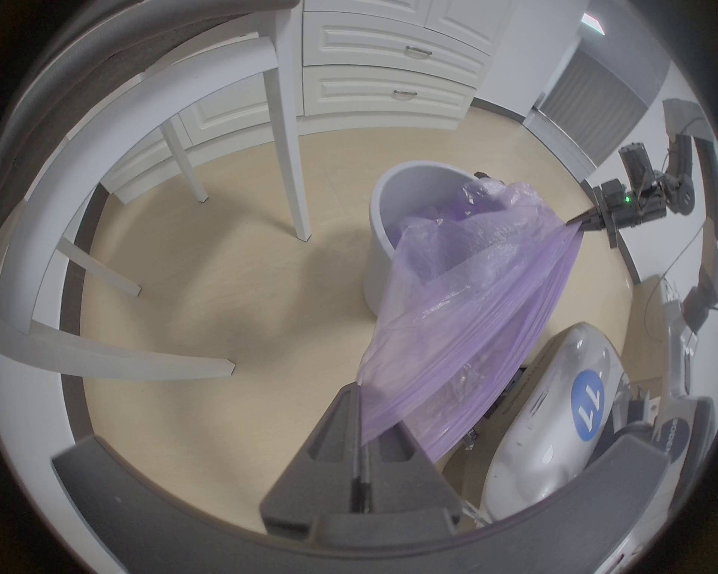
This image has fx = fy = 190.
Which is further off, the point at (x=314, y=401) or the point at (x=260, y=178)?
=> The point at (x=260, y=178).
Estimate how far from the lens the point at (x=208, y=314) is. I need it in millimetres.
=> 353 millimetres.
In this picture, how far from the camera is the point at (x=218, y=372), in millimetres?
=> 271 millimetres.
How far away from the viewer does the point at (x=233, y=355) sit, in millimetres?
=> 334 millimetres.
